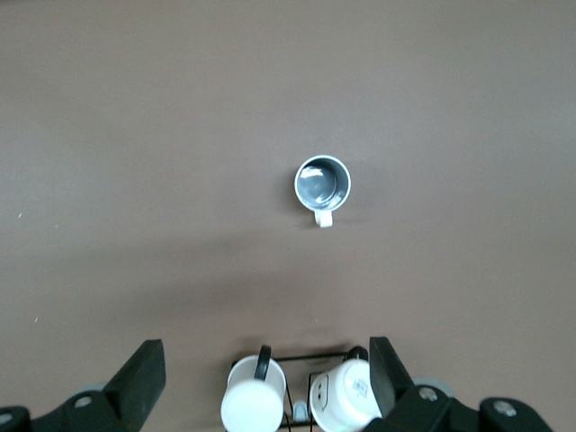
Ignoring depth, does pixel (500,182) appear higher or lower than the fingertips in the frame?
In the frame, pixel (500,182) appears higher than the fingertips.
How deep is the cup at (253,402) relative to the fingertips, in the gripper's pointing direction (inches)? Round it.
11 inches along the approach axis.
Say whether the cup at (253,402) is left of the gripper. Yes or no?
yes
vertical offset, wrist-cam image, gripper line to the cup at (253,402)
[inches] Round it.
Roughly 9 inches down.
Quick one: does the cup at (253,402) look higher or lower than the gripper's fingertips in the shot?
The cup at (253,402) is lower in the shot.
